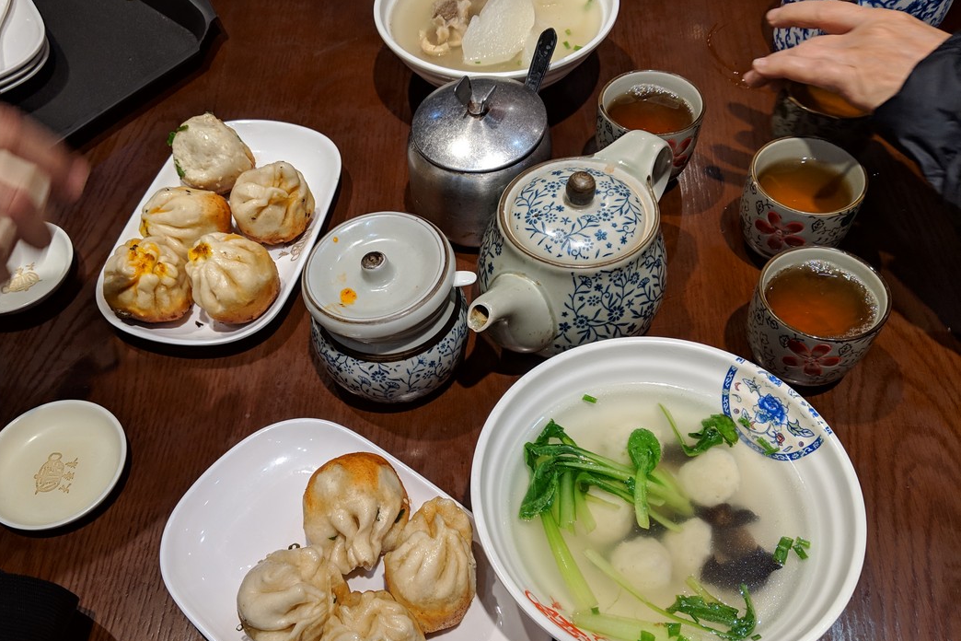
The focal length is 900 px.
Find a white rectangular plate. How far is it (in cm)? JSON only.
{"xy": [284, 256], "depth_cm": 59.9}
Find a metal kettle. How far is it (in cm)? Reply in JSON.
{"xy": [477, 145], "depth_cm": 52.2}
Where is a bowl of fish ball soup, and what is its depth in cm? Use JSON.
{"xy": [667, 511], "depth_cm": 44.8}
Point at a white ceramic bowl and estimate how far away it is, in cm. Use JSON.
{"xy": [721, 394], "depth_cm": 46.1}
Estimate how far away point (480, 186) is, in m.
0.526
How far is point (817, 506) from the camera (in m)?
0.428
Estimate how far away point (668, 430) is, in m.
0.467
